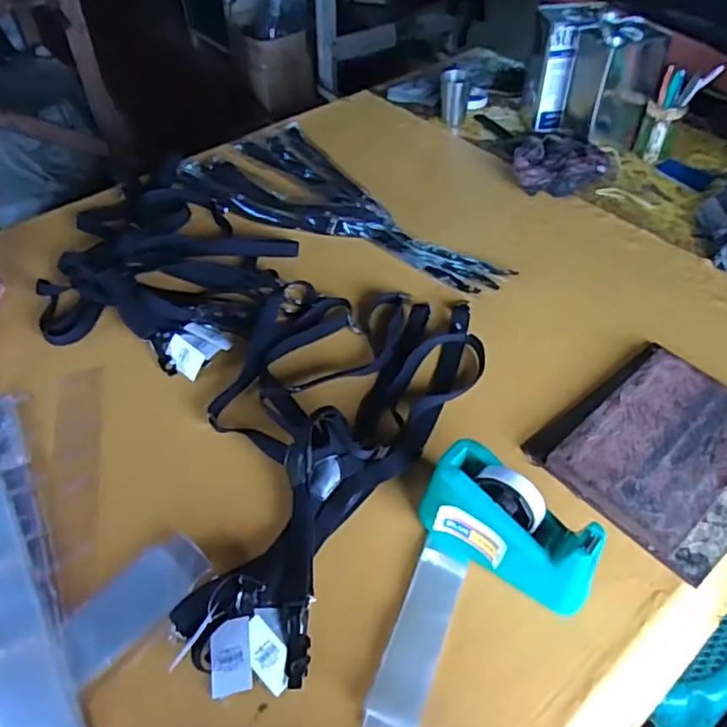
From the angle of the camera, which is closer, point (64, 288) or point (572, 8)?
point (64, 288)

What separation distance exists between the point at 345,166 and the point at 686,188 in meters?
0.667

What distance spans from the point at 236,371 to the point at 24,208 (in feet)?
5.750

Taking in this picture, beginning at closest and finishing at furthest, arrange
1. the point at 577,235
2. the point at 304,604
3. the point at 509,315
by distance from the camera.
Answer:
the point at 304,604 → the point at 509,315 → the point at 577,235

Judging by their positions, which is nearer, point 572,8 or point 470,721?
point 470,721

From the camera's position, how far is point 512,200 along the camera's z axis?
3.859 feet

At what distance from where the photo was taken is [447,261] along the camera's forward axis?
3.441 feet

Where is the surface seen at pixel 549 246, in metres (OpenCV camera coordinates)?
(0.325, -0.205, 1.075)

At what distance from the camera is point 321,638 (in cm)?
64.3

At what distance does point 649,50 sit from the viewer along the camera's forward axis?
1214 mm

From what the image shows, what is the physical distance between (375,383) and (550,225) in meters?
0.497

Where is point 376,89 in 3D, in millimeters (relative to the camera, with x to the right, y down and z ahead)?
(31, -654, 1483)

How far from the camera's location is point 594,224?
44.69 inches

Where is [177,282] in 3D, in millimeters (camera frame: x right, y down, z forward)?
(-304, -133, 1017)

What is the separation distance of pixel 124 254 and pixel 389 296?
1.430 feet

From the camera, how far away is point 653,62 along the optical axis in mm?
1221

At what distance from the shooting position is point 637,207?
1158 millimetres

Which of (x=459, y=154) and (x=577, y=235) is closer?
(x=577, y=235)

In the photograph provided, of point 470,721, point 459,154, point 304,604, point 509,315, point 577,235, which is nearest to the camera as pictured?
point 470,721

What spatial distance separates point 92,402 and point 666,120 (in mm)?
1151

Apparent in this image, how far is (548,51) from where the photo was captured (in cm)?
123.1

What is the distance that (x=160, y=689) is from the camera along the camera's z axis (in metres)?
0.610

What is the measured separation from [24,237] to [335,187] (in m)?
0.561
